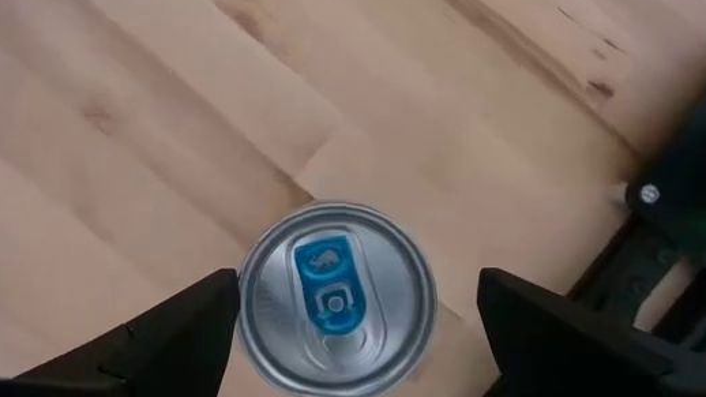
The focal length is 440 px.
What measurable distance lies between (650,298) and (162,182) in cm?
27.1

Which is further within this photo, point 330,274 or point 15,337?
point 15,337

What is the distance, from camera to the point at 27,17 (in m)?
0.220

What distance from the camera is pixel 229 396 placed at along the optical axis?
0.240m

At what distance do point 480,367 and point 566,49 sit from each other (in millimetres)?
185

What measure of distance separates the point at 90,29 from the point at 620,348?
26.3 centimetres

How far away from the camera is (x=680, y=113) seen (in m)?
0.263

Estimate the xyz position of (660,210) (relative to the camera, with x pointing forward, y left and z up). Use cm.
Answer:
(23.6, -15.7, -0.6)

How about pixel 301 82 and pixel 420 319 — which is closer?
pixel 420 319

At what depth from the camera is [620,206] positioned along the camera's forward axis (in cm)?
26.2

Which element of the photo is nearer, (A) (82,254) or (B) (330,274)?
(B) (330,274)

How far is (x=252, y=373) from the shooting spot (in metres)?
0.241

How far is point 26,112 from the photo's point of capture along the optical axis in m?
0.222

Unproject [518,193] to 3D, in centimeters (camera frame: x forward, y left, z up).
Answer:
(25.4, -9.2, 0.3)

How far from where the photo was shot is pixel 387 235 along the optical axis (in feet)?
0.355

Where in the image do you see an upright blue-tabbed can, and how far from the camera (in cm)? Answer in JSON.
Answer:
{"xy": [338, 299], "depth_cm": 10.7}

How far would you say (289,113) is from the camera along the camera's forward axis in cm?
23.8

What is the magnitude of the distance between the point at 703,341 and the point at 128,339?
11.37 inches
